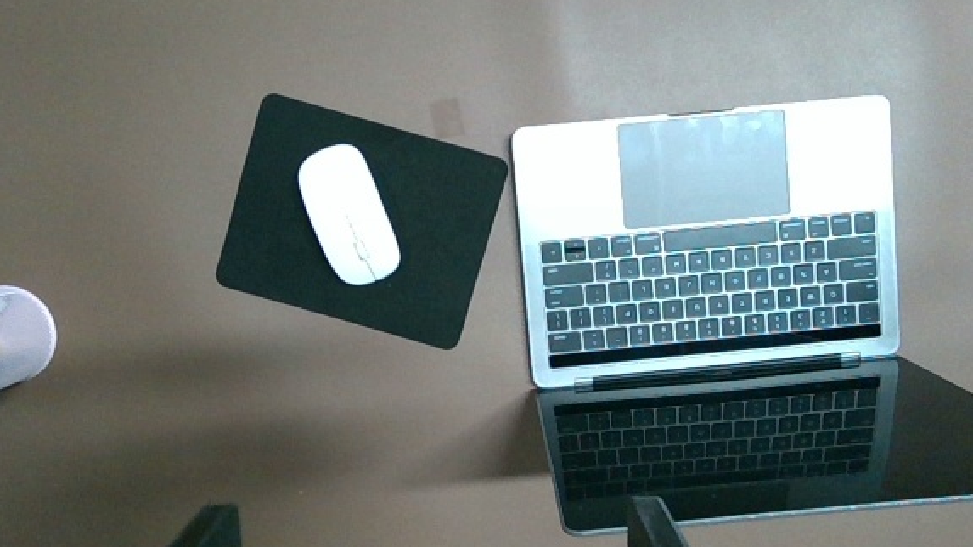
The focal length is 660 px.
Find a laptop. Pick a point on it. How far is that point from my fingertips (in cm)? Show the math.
Where the fingertips would meet: at (437, 516), depth ~ 16.4 cm
Laptop: at (720, 242), depth ~ 52.8 cm
Forward = object depth - fingertip depth = 52.8 - 16.4 = 36.4 cm
Right of the fingertips ~ 20.5 cm
Down from the fingertips ~ -8.2 cm
Total distance = sqrt(forward**2 + right**2 + down**2) = sqrt(36.4**2 + 20.5**2 + (-8.2)**2) = 42.6 cm
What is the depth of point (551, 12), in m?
0.521
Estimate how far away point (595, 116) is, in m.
0.527
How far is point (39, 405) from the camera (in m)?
0.548
